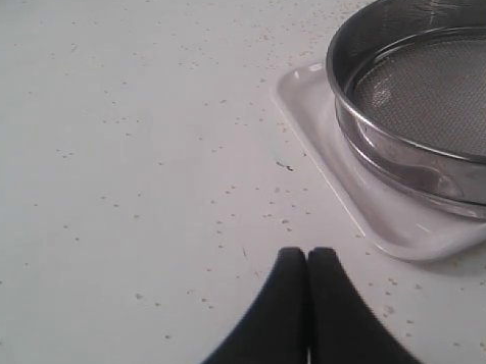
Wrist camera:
### Are the gripper and the shallow white tray at [405, 228] aligned to within 1.9 in?
No

### Are the gripper and the sieve at [480, 87] aligned to within 2 in?
No

